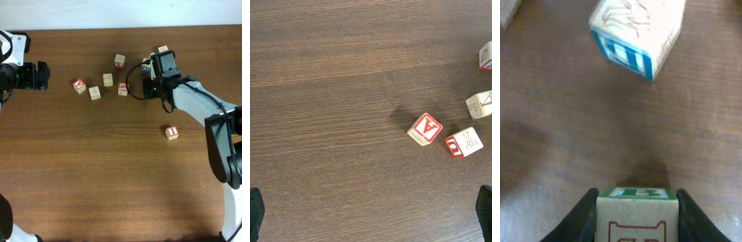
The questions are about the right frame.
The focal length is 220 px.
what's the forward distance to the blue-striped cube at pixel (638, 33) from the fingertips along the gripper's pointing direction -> 20 mm
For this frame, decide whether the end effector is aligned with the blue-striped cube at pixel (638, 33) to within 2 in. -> no
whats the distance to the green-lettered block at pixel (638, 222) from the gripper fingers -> 19 mm
